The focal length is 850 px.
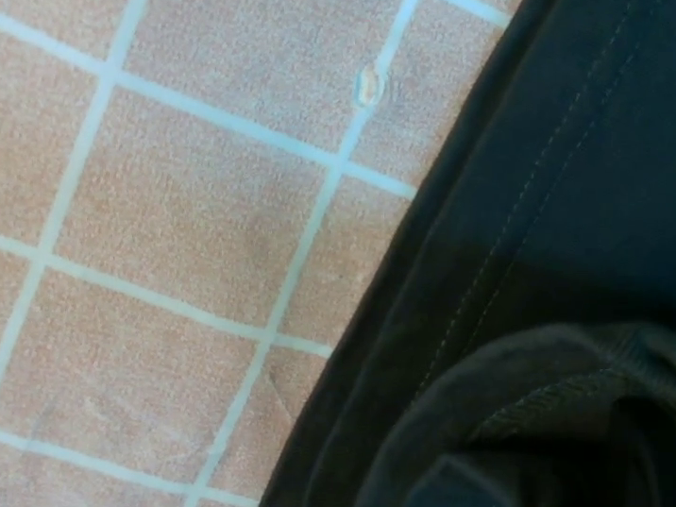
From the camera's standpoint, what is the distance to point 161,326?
17.4 centimetres

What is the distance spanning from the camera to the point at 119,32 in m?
0.155

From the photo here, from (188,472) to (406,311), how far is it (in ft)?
0.192

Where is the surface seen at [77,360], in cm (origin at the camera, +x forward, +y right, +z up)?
(17.3, -5.2, -2.1)

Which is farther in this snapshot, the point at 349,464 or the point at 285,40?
the point at 349,464

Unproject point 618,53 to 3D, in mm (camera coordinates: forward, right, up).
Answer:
(173, 57, 41)

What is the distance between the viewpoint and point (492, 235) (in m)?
0.179

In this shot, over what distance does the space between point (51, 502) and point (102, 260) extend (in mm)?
54

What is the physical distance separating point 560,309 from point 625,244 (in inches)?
0.79

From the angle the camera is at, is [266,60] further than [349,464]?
No

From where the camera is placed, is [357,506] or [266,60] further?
[357,506]

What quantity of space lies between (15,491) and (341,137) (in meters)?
0.099

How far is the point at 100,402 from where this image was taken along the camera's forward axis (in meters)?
0.176

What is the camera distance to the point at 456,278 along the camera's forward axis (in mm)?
181

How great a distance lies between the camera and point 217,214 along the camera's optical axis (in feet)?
0.554

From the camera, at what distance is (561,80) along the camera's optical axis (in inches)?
6.81

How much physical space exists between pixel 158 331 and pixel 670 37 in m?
0.121

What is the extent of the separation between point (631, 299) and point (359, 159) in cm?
7.0

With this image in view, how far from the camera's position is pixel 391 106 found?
170 mm

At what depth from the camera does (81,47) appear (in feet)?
0.508

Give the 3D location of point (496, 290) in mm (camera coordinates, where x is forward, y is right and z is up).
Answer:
(183, 34, -8)
